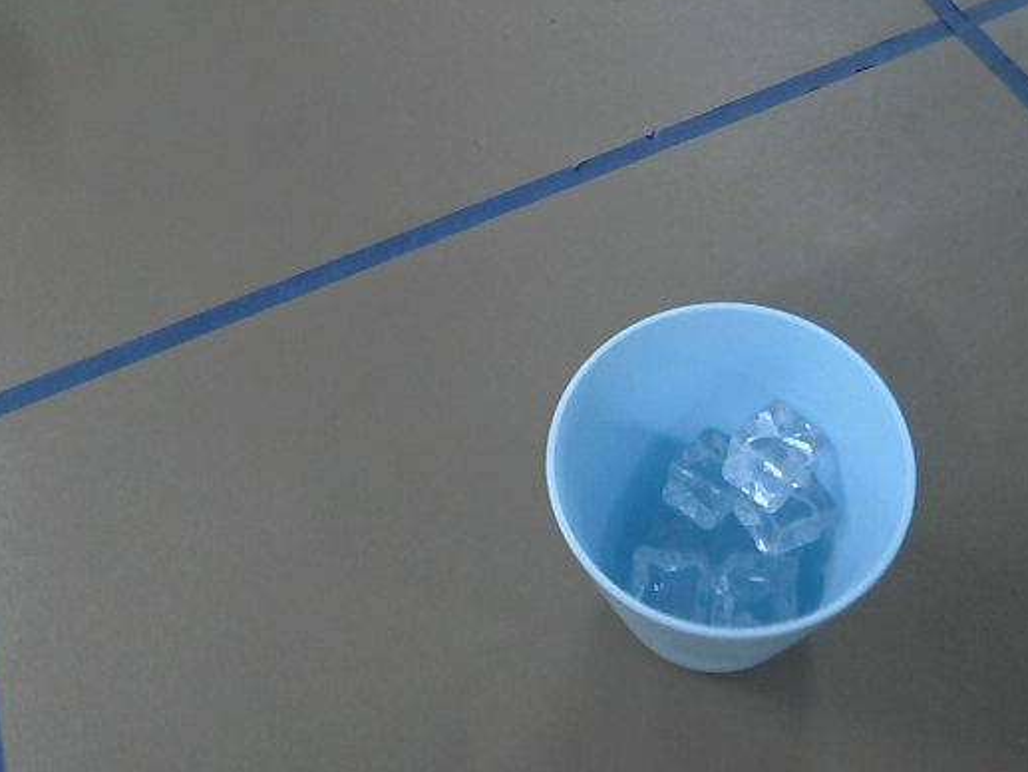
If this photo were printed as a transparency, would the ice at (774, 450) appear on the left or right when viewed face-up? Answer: right
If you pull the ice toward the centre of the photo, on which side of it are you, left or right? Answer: left
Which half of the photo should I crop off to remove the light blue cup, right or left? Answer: right
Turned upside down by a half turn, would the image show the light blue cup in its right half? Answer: no
